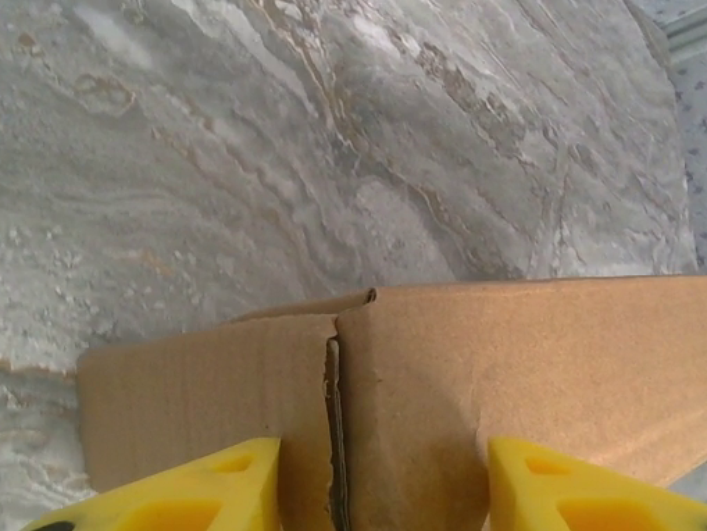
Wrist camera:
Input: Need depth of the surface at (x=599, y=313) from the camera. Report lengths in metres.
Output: 0.127 m
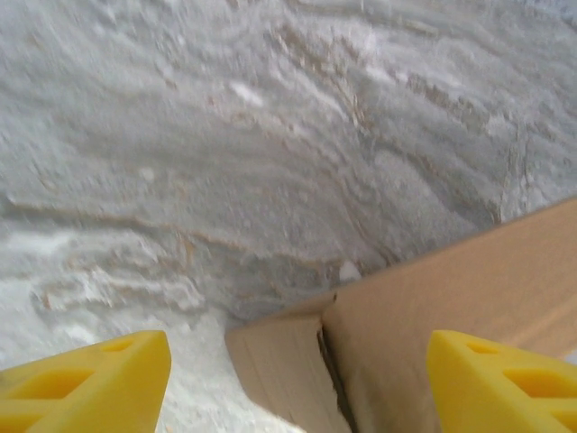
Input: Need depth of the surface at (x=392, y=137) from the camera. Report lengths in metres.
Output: 0.363 m
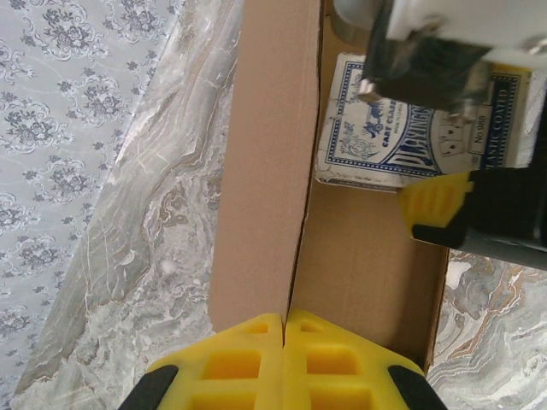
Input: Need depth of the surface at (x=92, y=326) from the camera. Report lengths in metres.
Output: 0.439 m
